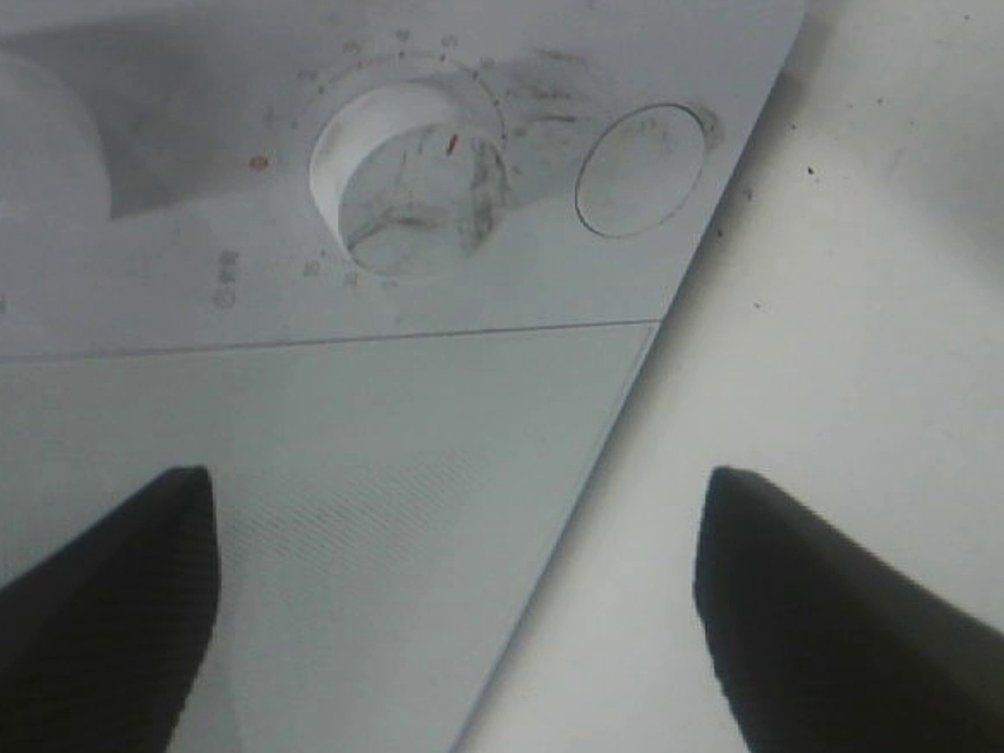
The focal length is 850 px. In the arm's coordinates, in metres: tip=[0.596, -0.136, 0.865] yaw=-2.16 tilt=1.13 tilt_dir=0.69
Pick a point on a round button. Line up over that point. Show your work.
Round button: pixel (644, 168)
Going straight down, the gripper lands at: (998, 438)
Offset right in the image ≈ -0.057 m
Offset up in the image ≈ 0.057 m
Image right, in the arm's axes = (cos(yaw), sin(yaw)) = (cos(-2.16), sin(-2.16)) = (-0.556, -0.831)
Image up, in the arm's axes = (-sin(yaw), cos(yaw)) = (0.831, -0.556)
Move = offset right · image right + offset up · image up = -0.057 · (-0.556, -0.831) + 0.057 · (0.831, -0.556) = (0.079, 0.016) m
New position = tip + move = (0.596, -0.136) + (0.079, 0.016) = (0.675, -0.120) m
Distance to move = √(0.079² + 0.016²) = 0.081 m
Already lined up (within 0.02 m)? 0.081 ≥ 0.02, so no
